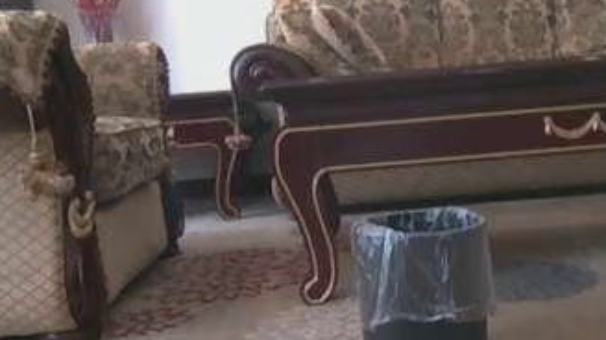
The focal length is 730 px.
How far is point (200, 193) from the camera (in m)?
3.605
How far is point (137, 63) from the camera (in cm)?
215.2
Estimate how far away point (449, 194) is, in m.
2.807
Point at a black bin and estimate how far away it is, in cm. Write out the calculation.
Location: (424, 259)
Opposite edges: (361, 305), (492, 295)
Apparent span = √((492 − 361)² + (305 − 295)²) = 131 px
Physical span ≈ 21.3 cm
Distance = focal length × physical span ÷ apparent span = 730 × 21.3 ÷ 131 = 118.7 cm
